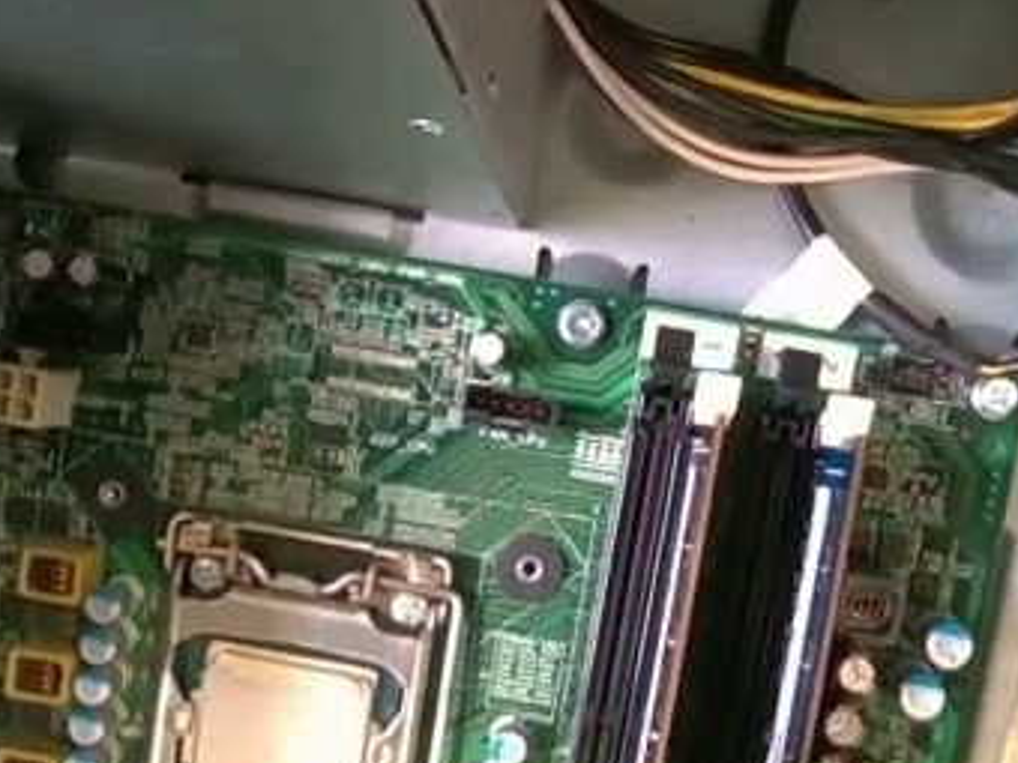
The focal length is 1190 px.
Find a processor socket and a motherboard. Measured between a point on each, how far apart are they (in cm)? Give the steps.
Processor socket: at (312, 644), depth ≈ 20.6 cm
Motherboard: at (160, 593), depth ≈ 20.8 cm
Offset across the image ≈ 2.9 cm
Depth offset = 20.8 − 20.6 = 0.2 cm
Distance = √(offset across the image² + depth offset²) = √(2.9² + 0.2²) = 2.9 cm
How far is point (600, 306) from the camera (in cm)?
20.4
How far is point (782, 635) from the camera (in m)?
0.189
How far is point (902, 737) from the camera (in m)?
0.207
